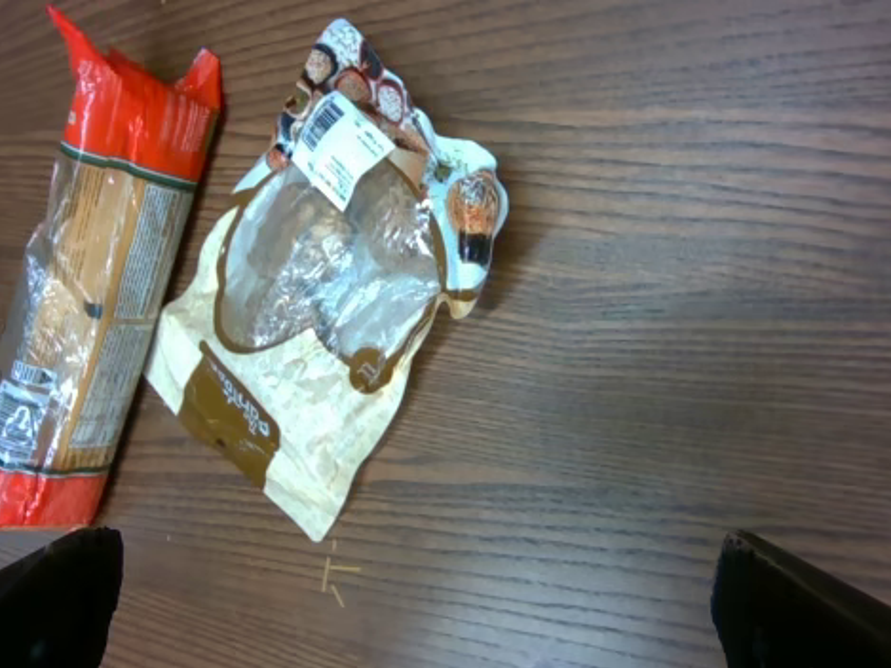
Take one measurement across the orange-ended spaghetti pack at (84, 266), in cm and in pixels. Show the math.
Real size ≈ 26.6 cm
Opposite edges: (24, 525), (132, 63)
Size in pixels = √((132 - 24)² + (525 - 63)²) = 474 px
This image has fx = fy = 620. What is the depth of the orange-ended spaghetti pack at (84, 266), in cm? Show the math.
Distance = focal length · real size / size in pixels = 620 · 26.6 / 474 = 34.8 cm
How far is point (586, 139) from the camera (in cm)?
26.7
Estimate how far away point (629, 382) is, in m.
0.268
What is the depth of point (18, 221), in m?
0.406
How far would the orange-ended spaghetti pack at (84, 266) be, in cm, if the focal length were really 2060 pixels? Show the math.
Distance = focal length · real size / size in pixels = 2060 · 26.6 / 474 = 115.6 cm
